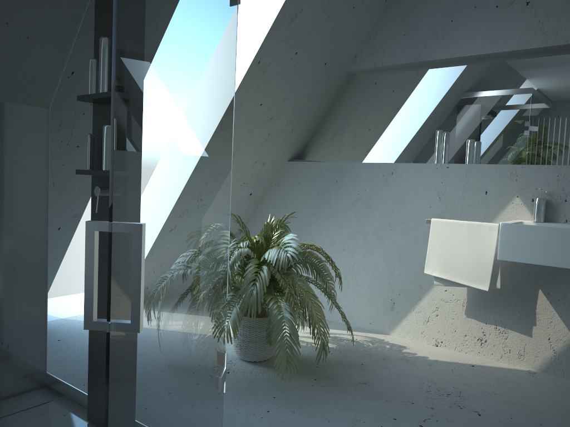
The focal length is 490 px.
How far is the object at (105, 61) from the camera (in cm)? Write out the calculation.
Endpoints: (104, 36), (104, 92)
Real size ≈ 21.6 cm
Apparent size = 92 - 36 = 56 px
Distance = focal length × real size / apparent size = 490 × 21.6 / 56 = 189.0 cm
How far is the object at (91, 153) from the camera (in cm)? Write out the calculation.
Endpoints: (90, 133), (90, 170)
Real size ≈ 14.7 cm
Apparent size = 170 - 133 = 37 px
Distance = focal length × real size / apparent size = 490 × 14.7 / 37 = 194.7 cm
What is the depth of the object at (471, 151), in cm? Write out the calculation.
Endpoints: (470, 139), (469, 164)
Real size ≈ 16.3 cm
Apparent size = √((470 - 469)² + (164 - 139)²) = 25 px
Distance = focal length × real size / apparent size = 490 × 16.3 / 25 = 319.5 cm
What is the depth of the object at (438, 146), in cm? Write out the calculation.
Endpoints: (439, 129), (437, 163)
Real size ≈ 23.0 cm
Apparent size = √((439 - 437)² + (163 - 129)²) = 34 px
Distance = focal length × real size / apparent size = 490 × 23.0 / 34 = 331.5 cm
